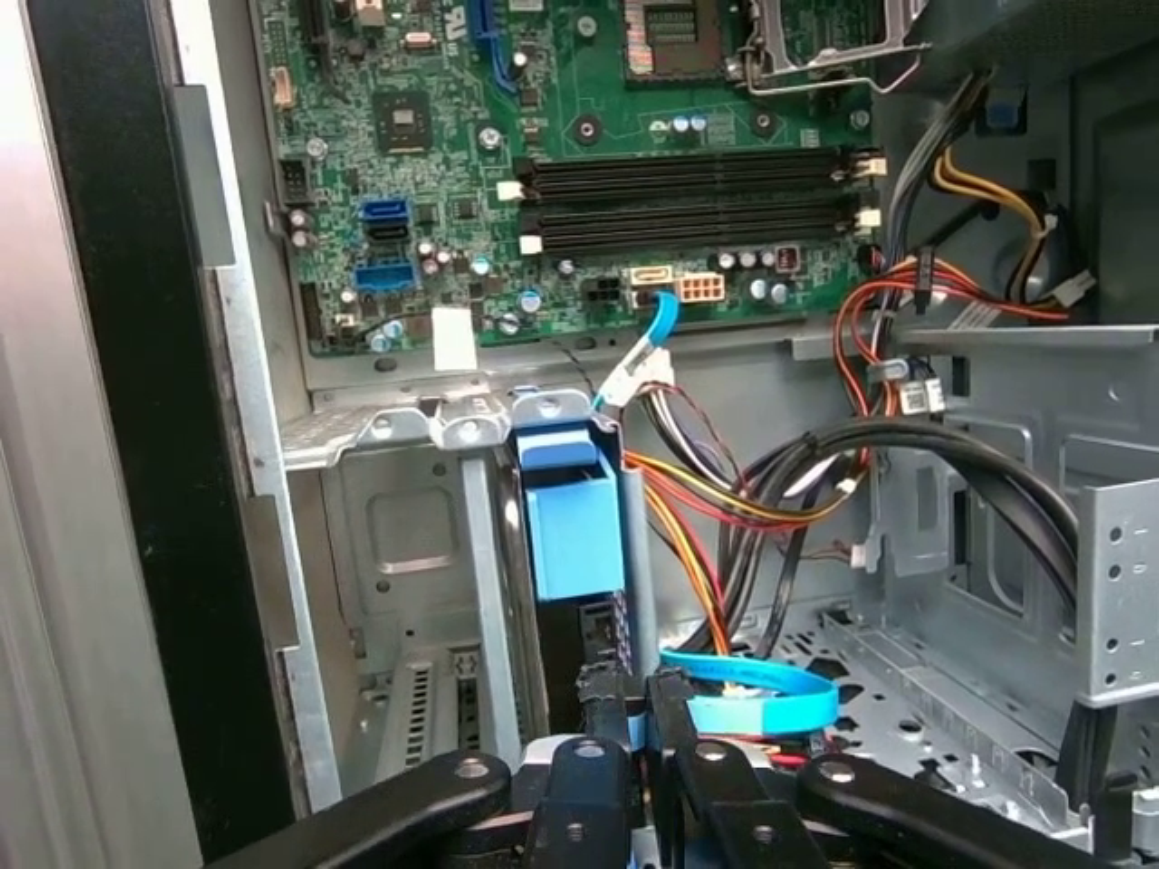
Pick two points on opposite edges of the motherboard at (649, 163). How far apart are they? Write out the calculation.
Actual size ≈ 23.7 cm
Endpoints: (280, 178), (874, 155)
Apparent size = √((874 - 280)² + (178 - 155)²) = 594 px
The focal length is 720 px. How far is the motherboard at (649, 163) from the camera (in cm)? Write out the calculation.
Depth = focal length × actual size / apparent size = 720 × 23.7 / 594 = 28.7 cm
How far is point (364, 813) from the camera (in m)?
0.095
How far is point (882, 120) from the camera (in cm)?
31.7
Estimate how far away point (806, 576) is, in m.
0.348
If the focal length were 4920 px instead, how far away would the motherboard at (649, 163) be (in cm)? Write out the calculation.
Depth = focal length × actual size / apparent size = 4920 × 23.7 / 594 = 196.3 cm
